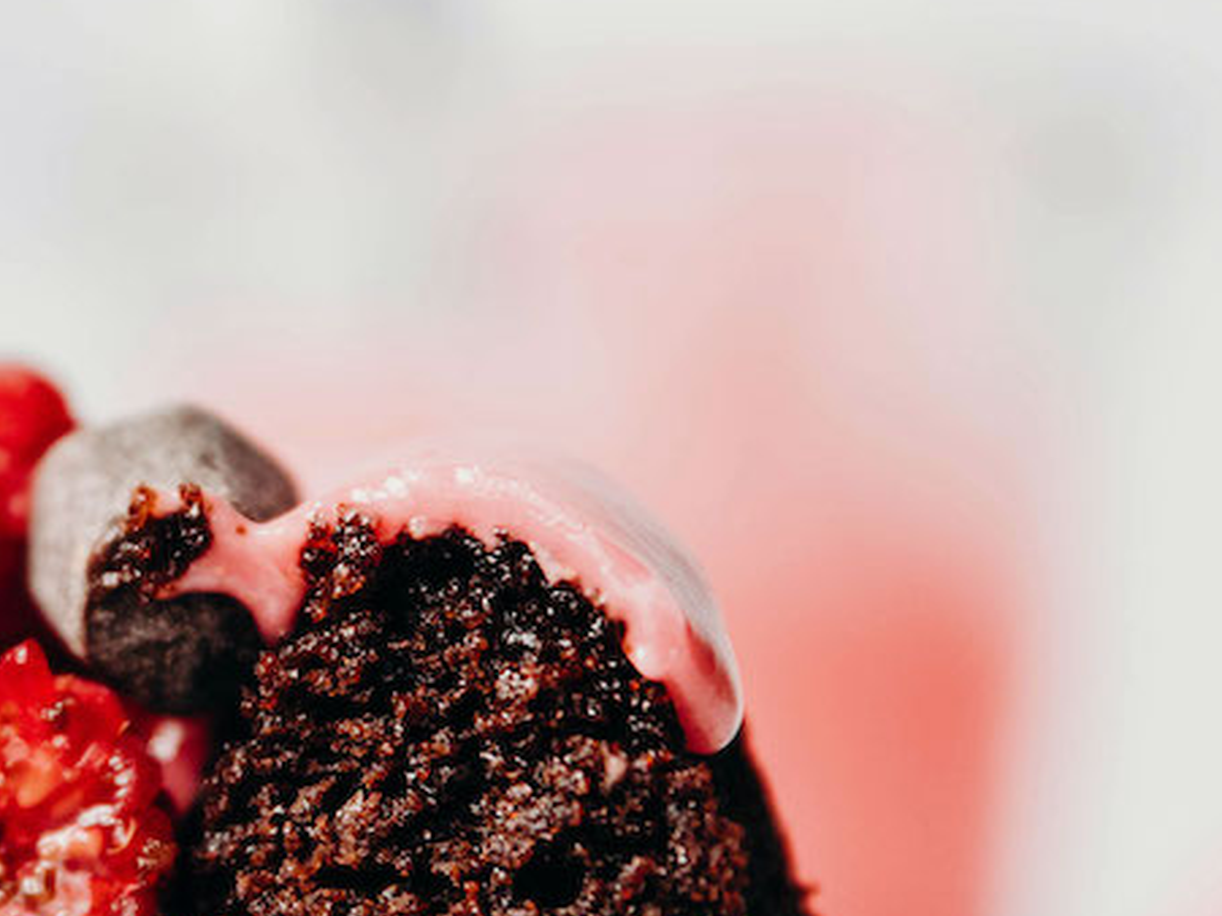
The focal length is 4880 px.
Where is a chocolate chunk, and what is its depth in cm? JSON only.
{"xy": [147, 548], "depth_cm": 18.2}
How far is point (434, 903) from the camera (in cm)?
18.1
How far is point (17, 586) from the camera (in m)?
0.185
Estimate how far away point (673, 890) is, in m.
0.177
